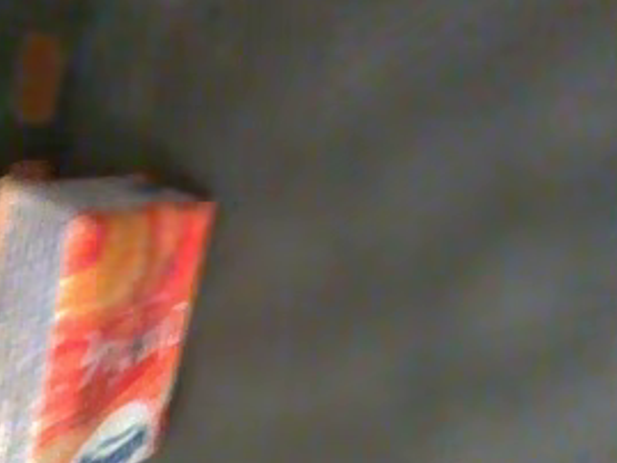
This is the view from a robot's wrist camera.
d(the point at (510, 30), the point at (453, 262)) (centimeters) = 5
the point at (453, 262) depth from viewpoint (centimeters) = 17
distance from camera to the point at (313, 212) (centimeters) = 18
depth of the point at (510, 30) (centimeters) = 16
the point at (283, 386) distance to camera (centimeters) = 19
